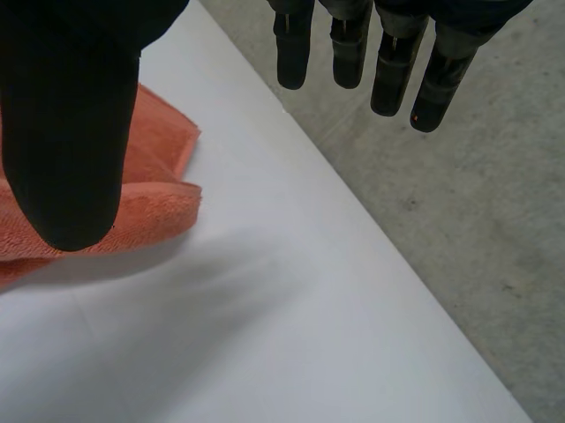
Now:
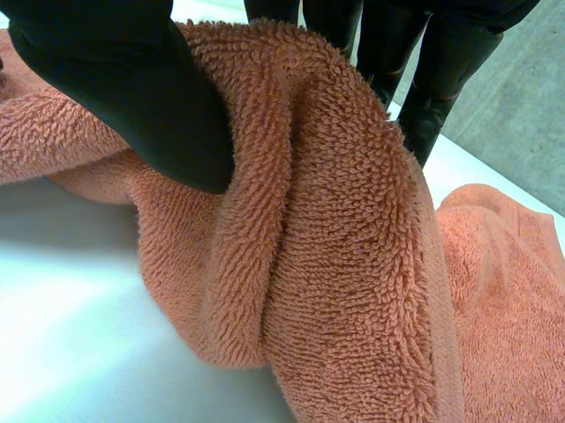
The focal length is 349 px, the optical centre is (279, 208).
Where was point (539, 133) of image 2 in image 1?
[374, 154]
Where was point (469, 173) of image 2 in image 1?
[311, 174]
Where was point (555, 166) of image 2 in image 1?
[380, 184]
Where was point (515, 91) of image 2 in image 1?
[364, 115]
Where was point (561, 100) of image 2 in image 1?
[392, 131]
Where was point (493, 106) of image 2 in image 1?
[348, 123]
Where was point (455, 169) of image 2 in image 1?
[300, 168]
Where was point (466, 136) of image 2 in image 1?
[325, 144]
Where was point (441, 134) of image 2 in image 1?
[307, 137]
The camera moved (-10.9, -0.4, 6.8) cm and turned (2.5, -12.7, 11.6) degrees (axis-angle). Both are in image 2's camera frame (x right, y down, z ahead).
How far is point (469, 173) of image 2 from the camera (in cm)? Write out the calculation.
In image 1: (311, 174)
Lens distortion: small
Corrected for the turn = (311, 174) rotated by (-2.5, 12.7, -11.6) degrees = (385, 174)
Disparity in x = 385 − 469 = -84 px
Pixels from centre = 385 − 279 = 106 px
Depth = (focal length × move right − pixels from centre × move ahead) / disparity = (349 × (-10.9) − 106 × 6.8) / (-84) = (-3804.1 − 720.8) / (-84) = -4524.9 / (-84) = 53.9 cm
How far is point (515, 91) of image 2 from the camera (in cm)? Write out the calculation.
In image 1: (364, 115)
Lens distortion: small
Corrected for the turn = (364, 115) rotated by (-2.5, 12.7, -11.6) degrees = (429, 100)
Disparity in x = 429 − 515 = -86 px
Pixels from centre = 429 − 279 = 150 px
Depth = (focal length × move right − pixels from centre × move ahead) / disparity = (349 × (-10.9) − 150 × 6.8) / (-86) = (-3804.1 − 1020) / (-86) = -4824.1 / (-86) = 56.1 cm
